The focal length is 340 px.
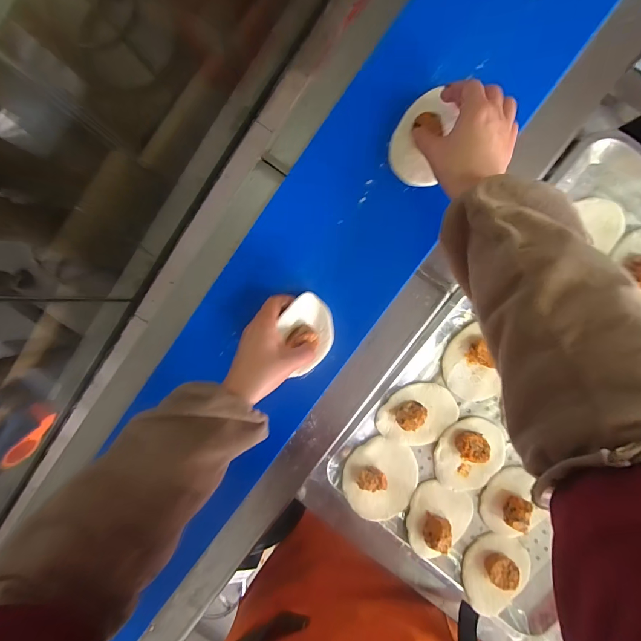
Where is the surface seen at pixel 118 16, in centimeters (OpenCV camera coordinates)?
(-59.6, -89.7, 99.5)

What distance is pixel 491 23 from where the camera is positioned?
385mm

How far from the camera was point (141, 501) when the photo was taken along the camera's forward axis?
26.8cm

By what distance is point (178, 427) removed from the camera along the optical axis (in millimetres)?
289

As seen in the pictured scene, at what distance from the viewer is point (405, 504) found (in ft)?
1.541

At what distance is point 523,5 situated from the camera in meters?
0.381

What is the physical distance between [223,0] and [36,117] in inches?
30.14

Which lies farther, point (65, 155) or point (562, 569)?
point (65, 155)

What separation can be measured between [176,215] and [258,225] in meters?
0.518

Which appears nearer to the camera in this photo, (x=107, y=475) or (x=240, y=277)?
(x=107, y=475)

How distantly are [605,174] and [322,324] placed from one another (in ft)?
1.316

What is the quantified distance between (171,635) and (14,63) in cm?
153.5

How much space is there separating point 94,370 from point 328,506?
2.350ft

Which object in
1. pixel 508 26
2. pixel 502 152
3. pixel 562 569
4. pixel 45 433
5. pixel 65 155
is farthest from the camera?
pixel 65 155

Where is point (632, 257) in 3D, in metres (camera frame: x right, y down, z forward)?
(0.388, -0.078, 0.420)

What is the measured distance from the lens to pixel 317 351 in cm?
41.8

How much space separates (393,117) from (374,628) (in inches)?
23.61

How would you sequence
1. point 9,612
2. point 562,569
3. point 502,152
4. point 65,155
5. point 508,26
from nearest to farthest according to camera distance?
point 562,569 → point 9,612 → point 502,152 → point 508,26 → point 65,155

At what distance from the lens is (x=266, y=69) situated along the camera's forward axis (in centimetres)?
81.0

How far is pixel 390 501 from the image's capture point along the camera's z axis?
0.468 metres

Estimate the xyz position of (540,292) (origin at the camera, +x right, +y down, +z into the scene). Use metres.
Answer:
(0.152, -0.019, 0.233)

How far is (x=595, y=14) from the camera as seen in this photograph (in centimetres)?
36.8
